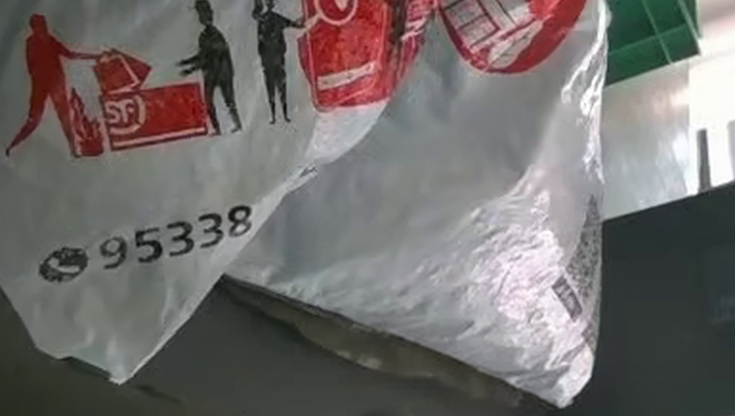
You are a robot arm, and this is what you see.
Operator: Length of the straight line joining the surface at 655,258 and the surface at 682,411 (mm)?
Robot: 90 millimetres
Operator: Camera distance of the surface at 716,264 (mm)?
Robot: 380 millimetres
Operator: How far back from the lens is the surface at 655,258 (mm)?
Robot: 406 millimetres
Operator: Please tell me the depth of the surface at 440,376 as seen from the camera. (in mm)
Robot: 321 millimetres
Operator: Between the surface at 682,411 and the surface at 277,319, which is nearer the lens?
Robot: The surface at 277,319
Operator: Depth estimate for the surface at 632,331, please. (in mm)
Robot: 387 millimetres
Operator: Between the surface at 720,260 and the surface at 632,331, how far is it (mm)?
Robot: 55 millimetres
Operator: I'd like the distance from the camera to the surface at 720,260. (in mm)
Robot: 380 millimetres
